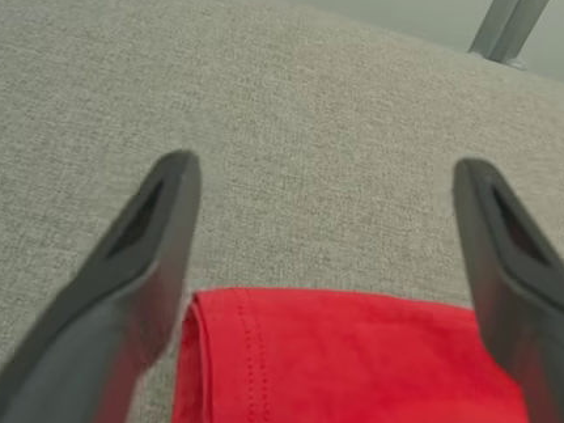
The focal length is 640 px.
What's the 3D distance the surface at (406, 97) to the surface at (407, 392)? approx 20.0 cm
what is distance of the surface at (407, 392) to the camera Close to 19.9 cm.
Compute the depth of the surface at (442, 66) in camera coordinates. Looks like 41.3 cm.
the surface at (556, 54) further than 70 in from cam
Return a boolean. false
